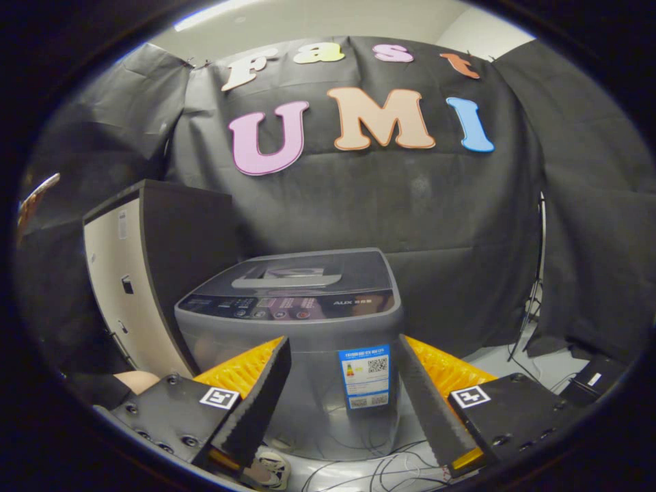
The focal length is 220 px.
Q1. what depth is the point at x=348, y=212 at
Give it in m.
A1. About 0.68 metres.

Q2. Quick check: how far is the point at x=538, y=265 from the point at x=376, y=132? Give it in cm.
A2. About 96 centimetres.

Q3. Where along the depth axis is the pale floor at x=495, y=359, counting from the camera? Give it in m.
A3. About 0.73 metres.

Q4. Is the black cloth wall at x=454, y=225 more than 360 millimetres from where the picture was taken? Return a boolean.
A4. True

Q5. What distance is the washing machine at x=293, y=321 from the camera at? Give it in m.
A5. About 0.23 metres.

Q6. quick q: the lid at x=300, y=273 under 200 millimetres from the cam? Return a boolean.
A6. False

